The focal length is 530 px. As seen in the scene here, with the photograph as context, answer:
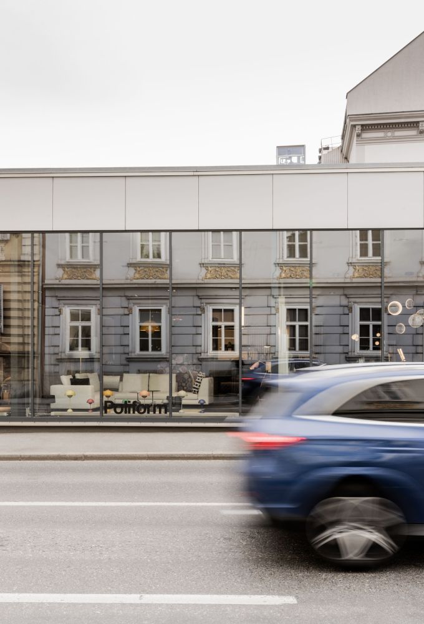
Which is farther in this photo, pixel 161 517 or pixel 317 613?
pixel 161 517

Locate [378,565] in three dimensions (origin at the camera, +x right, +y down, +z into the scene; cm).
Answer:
(136, 208, 438)

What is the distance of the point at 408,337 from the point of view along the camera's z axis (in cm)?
1256

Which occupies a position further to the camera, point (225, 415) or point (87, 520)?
point (225, 415)

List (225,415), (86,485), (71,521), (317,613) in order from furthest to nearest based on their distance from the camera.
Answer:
(225,415) > (86,485) > (71,521) > (317,613)

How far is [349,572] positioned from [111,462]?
580cm

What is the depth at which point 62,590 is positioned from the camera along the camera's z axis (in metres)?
4.11

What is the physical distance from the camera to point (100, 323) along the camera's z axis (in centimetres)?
1287

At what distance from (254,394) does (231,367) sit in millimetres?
878

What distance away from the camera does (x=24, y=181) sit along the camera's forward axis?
42.8ft

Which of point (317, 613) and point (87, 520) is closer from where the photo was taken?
point (317, 613)

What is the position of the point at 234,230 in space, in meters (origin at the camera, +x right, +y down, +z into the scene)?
(0.54, -1.97, 12.93)

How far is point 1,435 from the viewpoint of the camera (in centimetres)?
1215

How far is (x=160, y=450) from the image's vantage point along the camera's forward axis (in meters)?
10.0

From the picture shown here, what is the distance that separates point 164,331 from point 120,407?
2170mm

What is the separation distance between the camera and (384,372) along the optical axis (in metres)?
4.78

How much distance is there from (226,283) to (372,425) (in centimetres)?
847

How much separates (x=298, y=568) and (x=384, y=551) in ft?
2.35

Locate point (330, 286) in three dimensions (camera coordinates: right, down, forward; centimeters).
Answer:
(280, -60, 1261)

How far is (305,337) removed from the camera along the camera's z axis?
12.6m

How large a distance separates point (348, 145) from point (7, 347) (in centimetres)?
1900

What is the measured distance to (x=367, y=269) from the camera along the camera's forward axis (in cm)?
1262

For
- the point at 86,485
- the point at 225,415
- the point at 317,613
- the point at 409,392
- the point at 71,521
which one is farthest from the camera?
the point at 225,415
